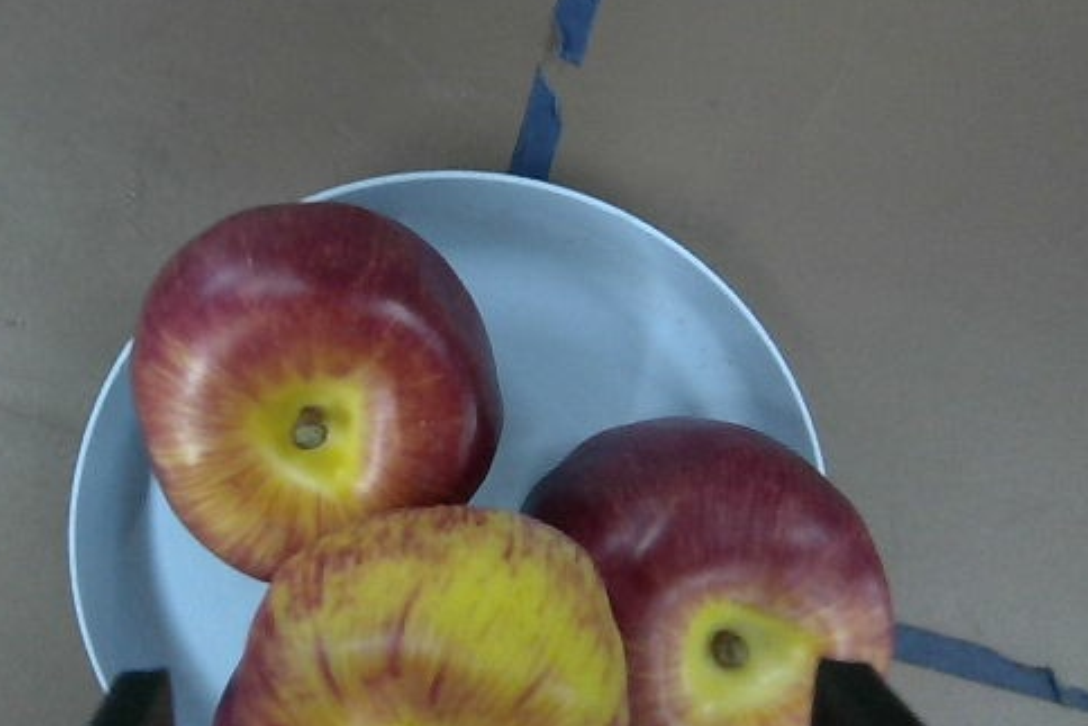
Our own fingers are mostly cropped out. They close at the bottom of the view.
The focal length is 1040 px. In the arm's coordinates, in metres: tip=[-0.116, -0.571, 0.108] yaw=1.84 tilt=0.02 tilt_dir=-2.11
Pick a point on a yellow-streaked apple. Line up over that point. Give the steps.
Yellow-streaked apple: pixel (421, 700)
Going straight down, the gripper lands at: (488, 696)
Offset right in the image ≈ -0.010 m
Offset up in the image ≈ 0.006 m
Image right, in the arm's axes = (cos(yaw), sin(yaw)) = (cos(1.84), sin(1.84)) = (-0.266, 0.964)
Image up, in the arm's axes = (-sin(yaw), cos(yaw)) = (-0.964, -0.266)
Move = offset right · image right + offset up · image up = -0.010 · (-0.266, 0.964) + 0.006 · (-0.964, -0.266) = (-0.003, -0.011) m
Target = tip + move = (-0.116, -0.571) + (-0.003, -0.011) = (-0.119, -0.582) m
Distance to move = √((-0.003)² + (-0.011)²) = 0.011 m
Lined up to begin with (within 0.02 m)? 0.011 < 0.02, so yes
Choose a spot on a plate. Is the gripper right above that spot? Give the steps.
Plate: pixel (612, 324)
Going straight down, the gripper lands at: (488, 696)
Offset right in the image ≈ 0.036 m
Offset up in the image ≈ 0.048 m
Image right, in the arm's axes = (cos(yaw), sin(yaw)) = (cos(1.84), sin(1.84)) = (-0.266, 0.964)
Image up, in the arm's axes = (-sin(yaw), cos(yaw)) = (-0.964, -0.266)
Move = offset right · image right + offset up · image up = 0.036 · (-0.266, 0.964) + 0.048 · (-0.964, -0.266) = (-0.056, 0.022) m
Target = tip + move = (-0.116, -0.571) + (-0.056, 0.022) = (-0.172, -0.549) m
Distance to move = √((-0.056)² + 0.022²) = 0.060 m
Lined up (within 0.02 m)? 0.060 ≥ 0.02, so no
